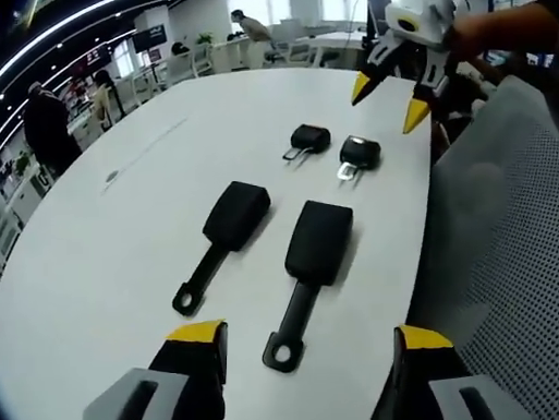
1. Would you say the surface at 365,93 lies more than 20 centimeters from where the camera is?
Yes
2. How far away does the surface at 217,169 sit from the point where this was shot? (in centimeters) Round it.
35
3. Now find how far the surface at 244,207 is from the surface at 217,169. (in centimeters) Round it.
13
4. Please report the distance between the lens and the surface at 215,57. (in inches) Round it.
133
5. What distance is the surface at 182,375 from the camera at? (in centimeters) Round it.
6
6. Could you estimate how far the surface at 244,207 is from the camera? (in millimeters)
247
